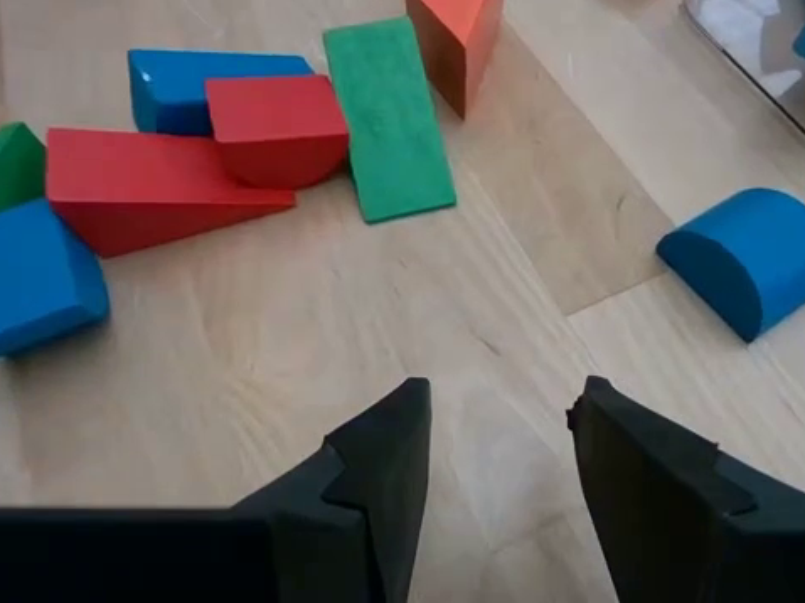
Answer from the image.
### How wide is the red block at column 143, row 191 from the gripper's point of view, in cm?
3.2 cm

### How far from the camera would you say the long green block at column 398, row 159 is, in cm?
17.2 cm

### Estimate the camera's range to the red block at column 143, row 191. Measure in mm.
153 mm

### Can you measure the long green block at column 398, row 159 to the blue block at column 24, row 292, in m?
0.106 m

